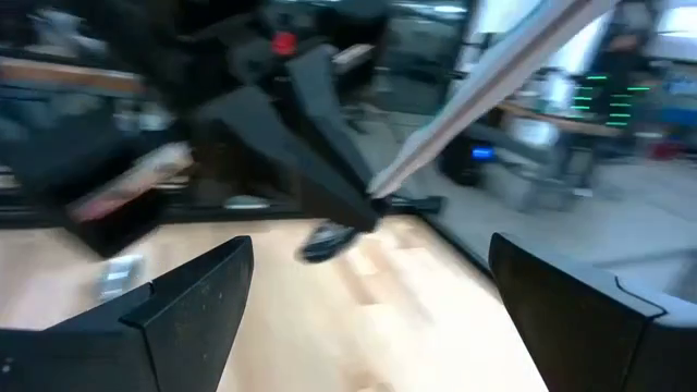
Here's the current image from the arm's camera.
What distance separates point x=144, y=129 from the camera?
1. 3 cm
2. 15 cm
3. 1 cm
4. 7 cm
2. 15 cm
point x=83, y=159 further than 9 cm from cam
1. No
2. Yes
2. Yes
Find the distance between point x=675, y=276 and the camera.
1. 562 cm
2. 263 cm
2. 263 cm
Does point x=329, y=342 appear closer to the camera than point x=423, y=47 in this picture?
1. No
2. Yes
2. Yes
Checking: how far is point x=298, y=29 from my camera right now?
1. 18 cm
2. 39 cm
3. 85 cm
1. 18 cm
